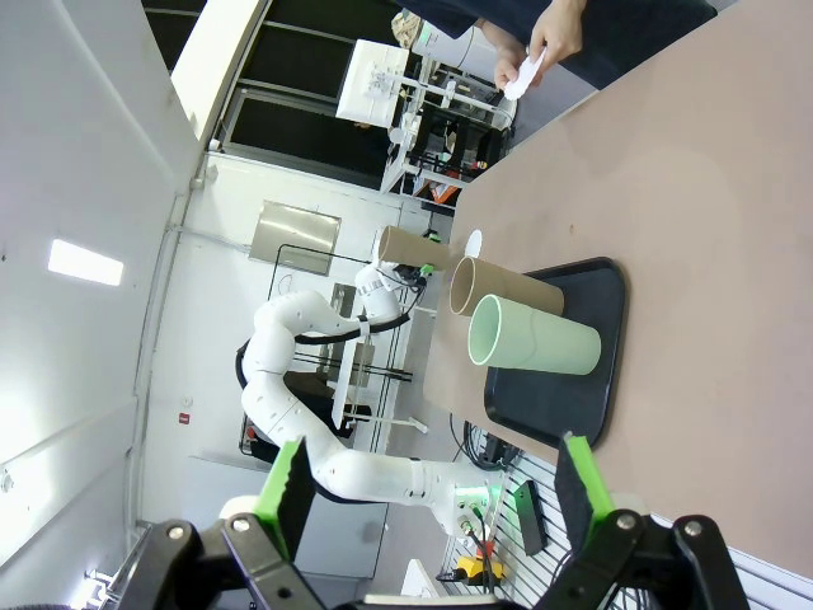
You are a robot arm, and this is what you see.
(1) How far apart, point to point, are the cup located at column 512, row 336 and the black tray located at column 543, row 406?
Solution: around 8.3 inches
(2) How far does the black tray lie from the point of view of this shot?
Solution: around 26.2 inches
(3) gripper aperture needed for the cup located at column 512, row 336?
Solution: around 2.8 inches
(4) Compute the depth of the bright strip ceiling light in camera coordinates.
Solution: around 84.9 inches
